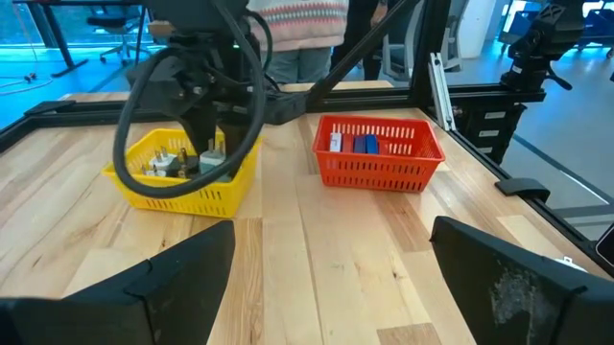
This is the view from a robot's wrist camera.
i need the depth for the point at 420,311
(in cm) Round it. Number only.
26
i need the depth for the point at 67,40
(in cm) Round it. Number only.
380
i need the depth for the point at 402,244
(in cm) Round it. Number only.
32
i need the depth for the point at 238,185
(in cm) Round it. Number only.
33
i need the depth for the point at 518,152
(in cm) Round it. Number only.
218
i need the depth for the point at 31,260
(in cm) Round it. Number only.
30
